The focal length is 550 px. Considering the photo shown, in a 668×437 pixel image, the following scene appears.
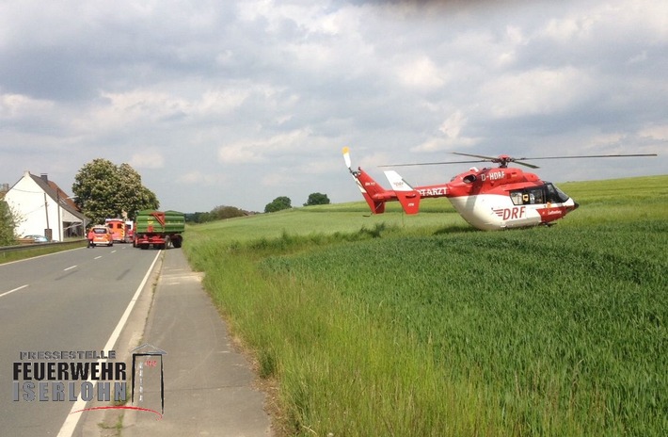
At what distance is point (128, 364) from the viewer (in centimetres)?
726

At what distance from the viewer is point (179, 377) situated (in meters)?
6.65

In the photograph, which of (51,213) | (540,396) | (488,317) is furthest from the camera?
(51,213)

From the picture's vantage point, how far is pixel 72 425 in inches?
204

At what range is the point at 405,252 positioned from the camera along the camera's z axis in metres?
16.6

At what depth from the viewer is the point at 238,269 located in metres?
14.8

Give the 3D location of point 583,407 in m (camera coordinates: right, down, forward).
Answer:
(1.84, 1.39, 4.09)

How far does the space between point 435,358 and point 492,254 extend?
889 centimetres

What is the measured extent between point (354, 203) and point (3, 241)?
46949 millimetres

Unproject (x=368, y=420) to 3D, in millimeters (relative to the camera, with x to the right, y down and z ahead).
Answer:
(247, 1450, 3988)

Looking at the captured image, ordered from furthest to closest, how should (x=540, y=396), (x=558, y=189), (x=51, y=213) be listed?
(x=51, y=213) > (x=558, y=189) > (x=540, y=396)

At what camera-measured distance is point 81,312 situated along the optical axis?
11469 millimetres

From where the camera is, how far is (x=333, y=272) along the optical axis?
43.2 feet

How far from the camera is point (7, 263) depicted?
26984mm

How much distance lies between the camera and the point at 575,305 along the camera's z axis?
7.86 meters

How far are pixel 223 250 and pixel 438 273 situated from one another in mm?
14482

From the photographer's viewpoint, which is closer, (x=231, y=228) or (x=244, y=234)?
(x=244, y=234)

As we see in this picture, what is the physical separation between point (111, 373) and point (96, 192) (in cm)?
7644

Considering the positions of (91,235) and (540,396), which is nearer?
(540,396)

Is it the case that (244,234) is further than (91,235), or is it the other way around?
(91,235)

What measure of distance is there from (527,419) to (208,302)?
9931 mm

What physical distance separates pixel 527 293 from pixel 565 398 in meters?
4.87

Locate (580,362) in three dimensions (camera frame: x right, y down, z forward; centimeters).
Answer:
(225, 131, 507)
